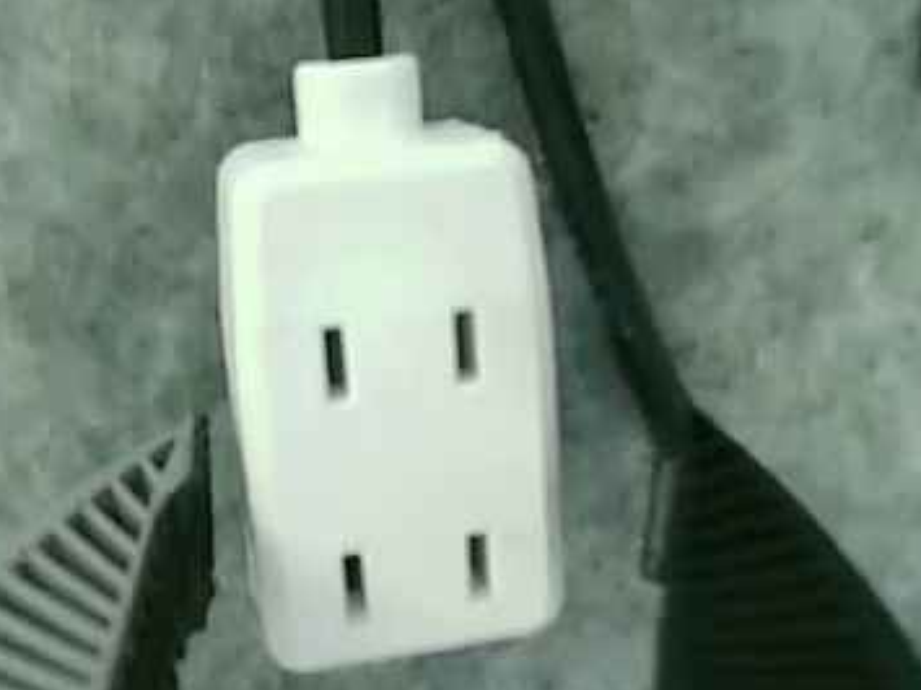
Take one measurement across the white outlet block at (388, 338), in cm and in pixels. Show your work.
Physical size ≈ 5.5 cm
Edge pixels: (357, 58), (423, 651)
Apparent size = sqrt((423 - 357)^2 + (651 - 58)^2) = 597 px
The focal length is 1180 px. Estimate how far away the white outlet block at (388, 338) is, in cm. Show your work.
Depth = focal length * physical size / apparent size = 1180 * 5.5 / 597 = 10.9 cm
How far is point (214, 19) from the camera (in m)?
0.12
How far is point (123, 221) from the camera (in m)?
0.12
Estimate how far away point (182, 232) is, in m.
0.13
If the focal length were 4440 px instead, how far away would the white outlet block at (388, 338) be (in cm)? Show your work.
Depth = focal length * physical size / apparent size = 4440 * 5.5 / 597 = 40.9 cm
